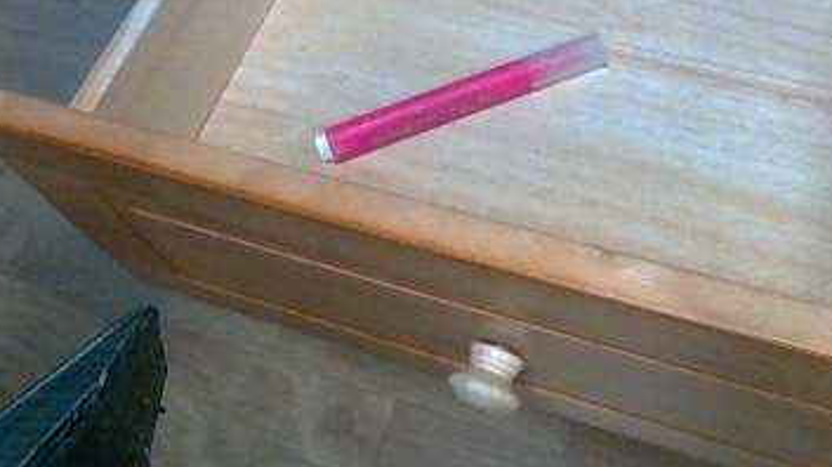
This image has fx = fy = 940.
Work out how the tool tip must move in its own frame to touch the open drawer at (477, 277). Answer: Left: 0.2 cm; down: 10.2 cm; forward: 13.3 cm.
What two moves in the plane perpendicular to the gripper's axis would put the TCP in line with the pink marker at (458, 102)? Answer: Left: 0.7 cm; down: 12.4 cm.
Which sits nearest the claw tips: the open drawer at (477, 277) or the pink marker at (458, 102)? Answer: The open drawer.
